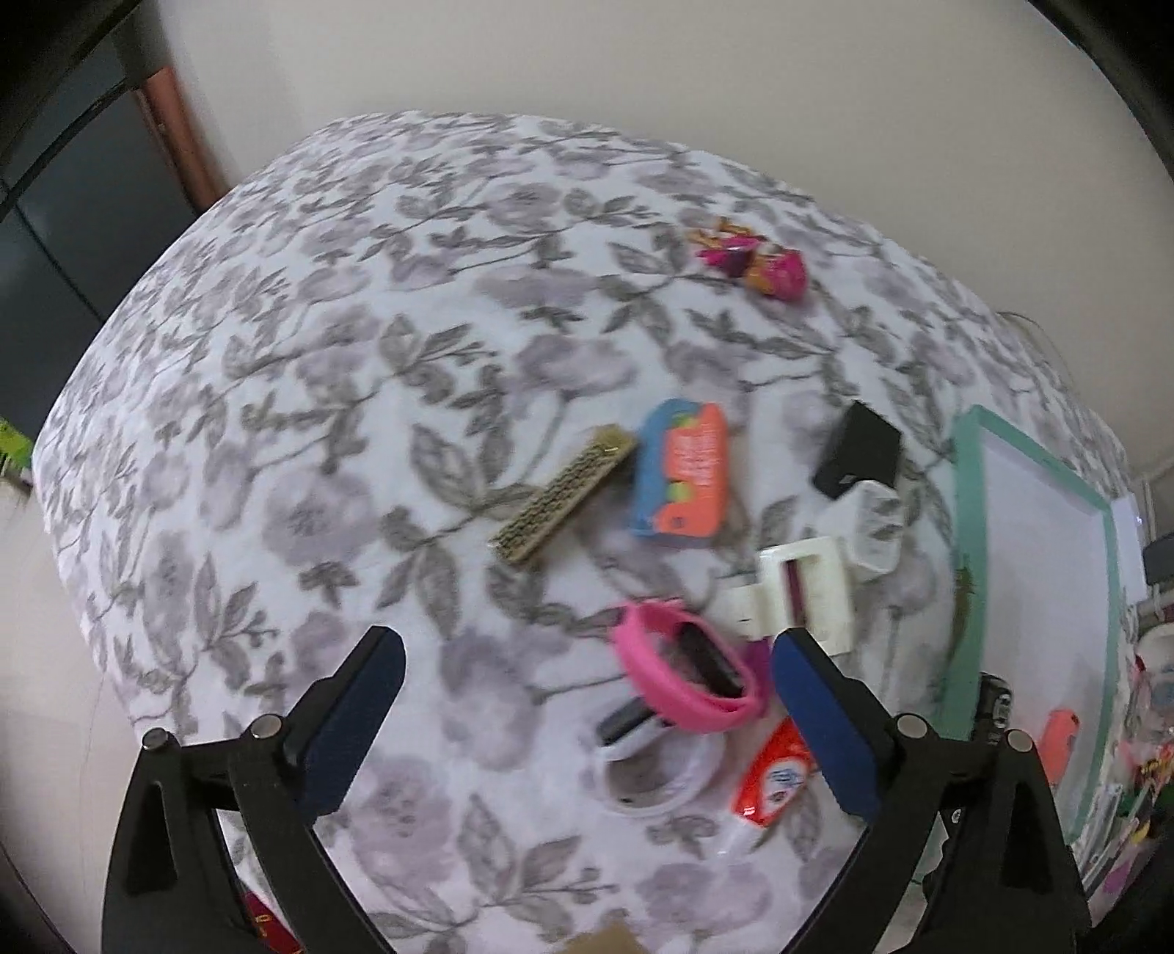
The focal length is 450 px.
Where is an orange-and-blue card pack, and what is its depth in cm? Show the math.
Position in the image: (682, 470)
Endpoints: (635, 466), (727, 475)
Span in pixels = sqrt((727 - 635)^2 + (475 - 466)^2) = 92 px
Physical span ≈ 4.4 cm
Distance from the camera = focal length * physical span / span in pixels = 450 * 4.4 / 92 = 21.5 cm
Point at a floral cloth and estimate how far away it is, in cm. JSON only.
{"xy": [308, 410], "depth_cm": 23.7}
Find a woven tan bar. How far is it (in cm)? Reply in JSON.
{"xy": [560, 495], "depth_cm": 20.0}
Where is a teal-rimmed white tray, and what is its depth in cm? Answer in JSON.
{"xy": [968, 514], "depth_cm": 20.4}
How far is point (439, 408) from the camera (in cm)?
23.7
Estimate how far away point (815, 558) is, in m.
0.174
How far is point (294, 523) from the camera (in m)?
0.212
